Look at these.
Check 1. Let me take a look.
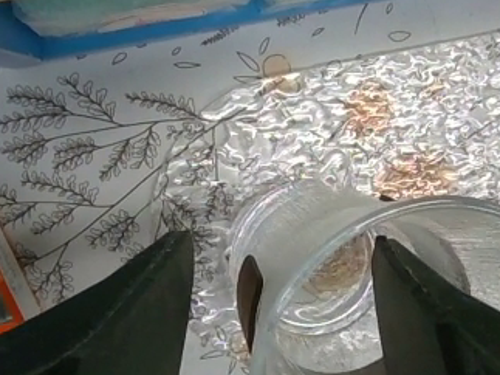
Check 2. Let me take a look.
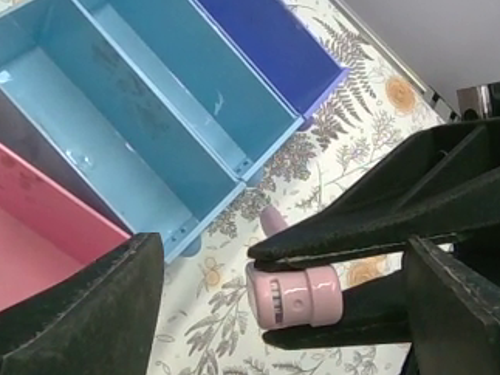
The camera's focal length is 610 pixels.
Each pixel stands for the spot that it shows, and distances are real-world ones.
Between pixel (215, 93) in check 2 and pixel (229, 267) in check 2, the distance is 13.0 centimetres.
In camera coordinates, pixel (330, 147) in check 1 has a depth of 23.5 centimetres.
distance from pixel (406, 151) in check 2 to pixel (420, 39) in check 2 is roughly 50.9 centimetres
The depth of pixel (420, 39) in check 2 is 65.6 centimetres.
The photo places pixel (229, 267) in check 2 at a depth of 44.7 centimetres.
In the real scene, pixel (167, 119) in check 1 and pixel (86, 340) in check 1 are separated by 14.7 centimetres, point to point.
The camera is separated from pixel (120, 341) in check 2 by 11.7 centimetres.
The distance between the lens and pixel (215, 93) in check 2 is 46.0 centimetres.
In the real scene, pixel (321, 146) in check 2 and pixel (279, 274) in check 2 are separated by 39.3 centimetres, point to point.
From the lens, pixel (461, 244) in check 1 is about 15.9 centimetres away.
